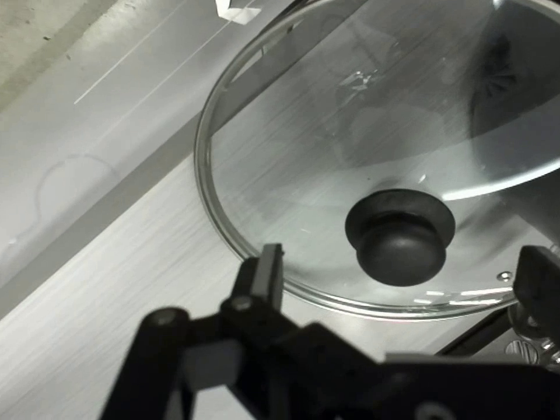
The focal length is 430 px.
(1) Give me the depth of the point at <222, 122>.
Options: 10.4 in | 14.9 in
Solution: 10.4 in
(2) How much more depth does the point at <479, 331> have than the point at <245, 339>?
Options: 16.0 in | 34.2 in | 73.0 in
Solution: 16.0 in
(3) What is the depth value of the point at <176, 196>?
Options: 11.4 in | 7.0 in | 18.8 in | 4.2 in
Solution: 11.4 in
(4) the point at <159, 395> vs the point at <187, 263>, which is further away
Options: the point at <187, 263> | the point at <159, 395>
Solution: the point at <187, 263>
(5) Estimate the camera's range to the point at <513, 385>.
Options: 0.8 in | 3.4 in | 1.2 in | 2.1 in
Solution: 3.4 in
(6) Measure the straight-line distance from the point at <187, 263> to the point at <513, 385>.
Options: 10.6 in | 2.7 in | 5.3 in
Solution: 10.6 in
